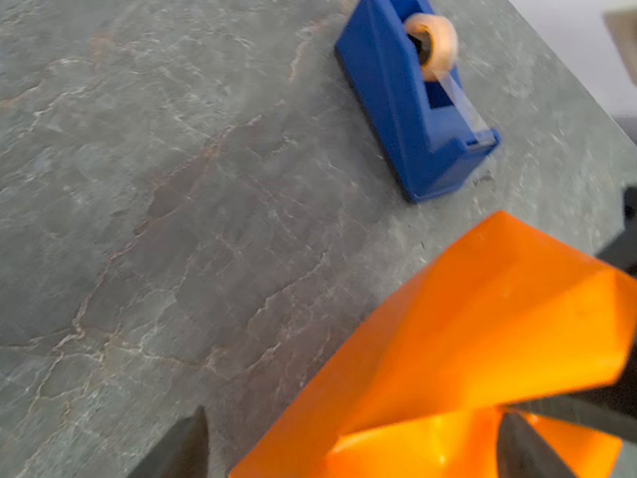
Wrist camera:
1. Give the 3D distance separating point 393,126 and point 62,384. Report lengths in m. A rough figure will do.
around 0.26 m
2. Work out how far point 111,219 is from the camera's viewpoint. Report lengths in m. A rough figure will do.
around 0.25 m
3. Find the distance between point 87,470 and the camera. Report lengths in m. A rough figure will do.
around 0.21 m
